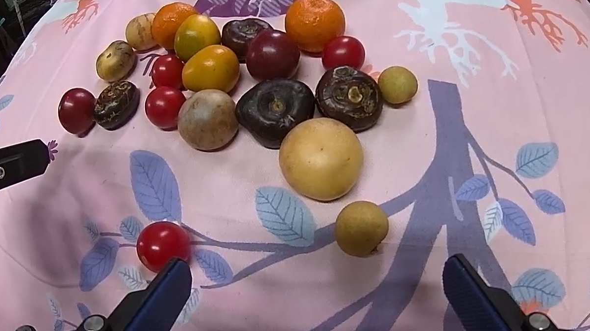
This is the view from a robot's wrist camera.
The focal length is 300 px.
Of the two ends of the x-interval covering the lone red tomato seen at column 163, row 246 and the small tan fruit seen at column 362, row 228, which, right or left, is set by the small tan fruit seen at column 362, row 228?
right
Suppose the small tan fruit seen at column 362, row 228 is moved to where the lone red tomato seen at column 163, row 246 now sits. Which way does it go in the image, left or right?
left
